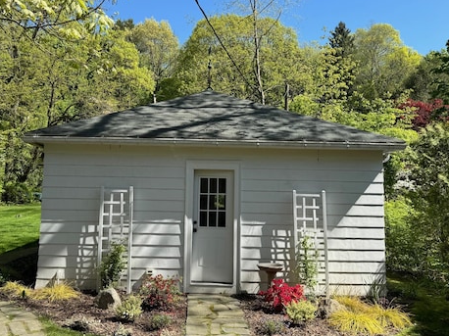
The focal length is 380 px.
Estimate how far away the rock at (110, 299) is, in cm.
537.5
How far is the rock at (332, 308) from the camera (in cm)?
537.5
